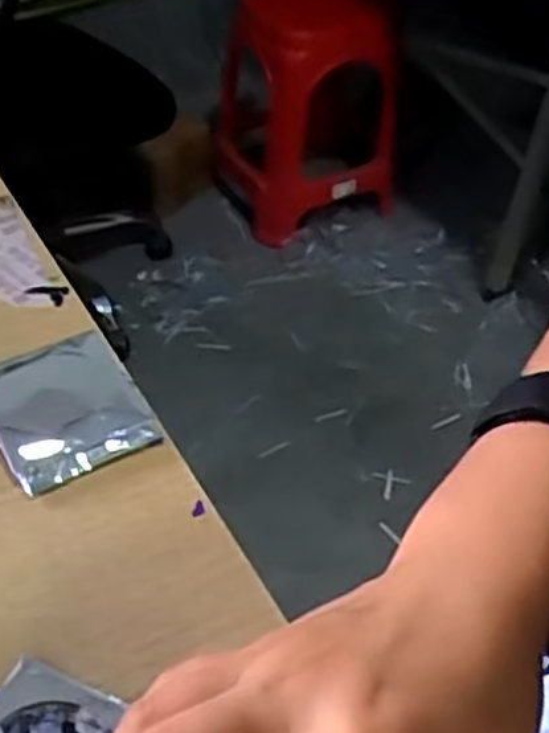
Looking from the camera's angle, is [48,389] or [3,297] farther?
[3,297]

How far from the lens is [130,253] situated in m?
1.91

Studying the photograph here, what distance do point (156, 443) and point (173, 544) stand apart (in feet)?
0.27

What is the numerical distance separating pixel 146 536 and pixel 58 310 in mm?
227

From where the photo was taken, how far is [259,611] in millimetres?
495

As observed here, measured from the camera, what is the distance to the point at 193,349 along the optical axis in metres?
1.76

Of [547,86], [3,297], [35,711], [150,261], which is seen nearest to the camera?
[35,711]

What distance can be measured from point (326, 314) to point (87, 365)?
4.153ft

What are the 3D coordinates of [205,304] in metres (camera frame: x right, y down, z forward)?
(-0.145, -0.125, 1.829)

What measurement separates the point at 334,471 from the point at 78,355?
98.3cm

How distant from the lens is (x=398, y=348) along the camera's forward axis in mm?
1801

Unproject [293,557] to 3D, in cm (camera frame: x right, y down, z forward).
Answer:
(2.9, 30.5, 137.8)

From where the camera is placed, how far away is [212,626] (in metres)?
0.49

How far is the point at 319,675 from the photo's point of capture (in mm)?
216

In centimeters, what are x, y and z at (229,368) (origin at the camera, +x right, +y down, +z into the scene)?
(-9.0, 0.6, 172.6)

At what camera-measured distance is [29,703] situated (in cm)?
44.4

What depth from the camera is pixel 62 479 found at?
1.812 feet

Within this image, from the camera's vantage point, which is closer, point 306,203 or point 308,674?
point 308,674

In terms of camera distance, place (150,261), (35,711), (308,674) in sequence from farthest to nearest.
(150,261), (35,711), (308,674)

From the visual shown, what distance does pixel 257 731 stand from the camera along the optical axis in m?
0.20

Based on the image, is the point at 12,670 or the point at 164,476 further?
the point at 164,476

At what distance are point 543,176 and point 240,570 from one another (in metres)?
1.45

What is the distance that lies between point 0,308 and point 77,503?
21.0 centimetres
